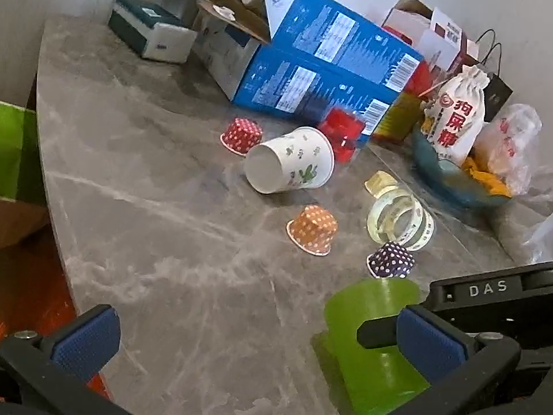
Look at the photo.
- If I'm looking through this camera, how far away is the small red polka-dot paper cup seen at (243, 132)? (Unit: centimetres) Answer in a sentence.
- The small red polka-dot paper cup seen at (243, 132) appears at a camera distance of 47.4 cm.
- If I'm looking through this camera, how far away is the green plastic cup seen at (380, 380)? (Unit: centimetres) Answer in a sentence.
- The green plastic cup seen at (380, 380) appears at a camera distance of 23.5 cm.
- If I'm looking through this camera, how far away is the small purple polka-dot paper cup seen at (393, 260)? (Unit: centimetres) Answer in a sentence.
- The small purple polka-dot paper cup seen at (393, 260) appears at a camera distance of 40.1 cm.
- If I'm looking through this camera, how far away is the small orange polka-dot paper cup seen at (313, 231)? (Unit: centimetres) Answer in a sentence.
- The small orange polka-dot paper cup seen at (313, 231) appears at a camera distance of 38.3 cm.
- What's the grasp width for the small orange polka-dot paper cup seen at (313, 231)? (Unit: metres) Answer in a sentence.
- The width across the small orange polka-dot paper cup seen at (313, 231) works out to 0.046 m.
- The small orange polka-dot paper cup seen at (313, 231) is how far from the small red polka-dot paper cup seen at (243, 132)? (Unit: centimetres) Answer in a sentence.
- The 3D distance between the small red polka-dot paper cup seen at (243, 132) and the small orange polka-dot paper cup seen at (313, 231) comes to 15.4 cm.
